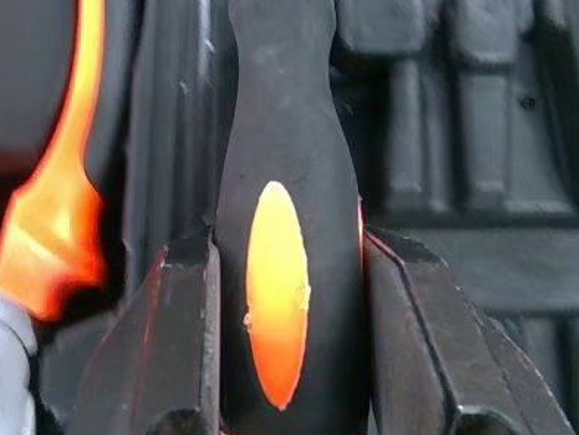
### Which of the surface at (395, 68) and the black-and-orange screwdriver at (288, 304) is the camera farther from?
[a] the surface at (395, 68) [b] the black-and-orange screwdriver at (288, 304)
[a]

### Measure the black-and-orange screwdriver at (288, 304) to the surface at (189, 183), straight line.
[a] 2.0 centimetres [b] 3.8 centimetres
[b]

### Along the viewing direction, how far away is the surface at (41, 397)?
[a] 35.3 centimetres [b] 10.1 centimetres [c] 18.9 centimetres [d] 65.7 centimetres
[b]

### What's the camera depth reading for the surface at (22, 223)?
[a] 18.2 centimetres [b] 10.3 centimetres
[b]

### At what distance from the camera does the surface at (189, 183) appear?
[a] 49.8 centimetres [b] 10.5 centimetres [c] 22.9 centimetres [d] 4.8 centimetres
[b]

